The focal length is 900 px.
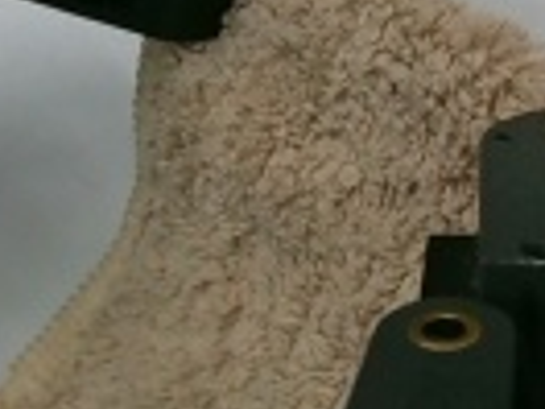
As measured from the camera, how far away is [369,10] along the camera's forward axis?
0.143 metres

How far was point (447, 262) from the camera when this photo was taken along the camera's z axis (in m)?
0.090

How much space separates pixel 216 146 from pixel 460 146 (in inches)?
2.29

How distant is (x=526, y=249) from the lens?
0.075 meters

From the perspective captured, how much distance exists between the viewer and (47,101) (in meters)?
0.304

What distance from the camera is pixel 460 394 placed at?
0.062 metres

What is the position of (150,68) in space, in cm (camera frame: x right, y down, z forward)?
(-2.3, -2.7, 18.6)

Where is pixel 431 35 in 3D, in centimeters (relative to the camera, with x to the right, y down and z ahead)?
(2.4, -2.5, 13.2)

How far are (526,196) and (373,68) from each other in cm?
6.2

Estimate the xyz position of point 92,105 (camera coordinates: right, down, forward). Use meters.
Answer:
(-0.051, -0.030, 0.290)

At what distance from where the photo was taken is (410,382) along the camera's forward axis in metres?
0.064

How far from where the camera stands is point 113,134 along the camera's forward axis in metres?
0.276

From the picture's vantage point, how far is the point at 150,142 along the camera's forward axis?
188 mm

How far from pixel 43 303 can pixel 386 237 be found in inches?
5.04

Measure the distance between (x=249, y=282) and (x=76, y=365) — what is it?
0.048 m

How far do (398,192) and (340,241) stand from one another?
0.053 ft

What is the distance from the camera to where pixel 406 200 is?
139 mm

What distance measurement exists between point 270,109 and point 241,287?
0.033m
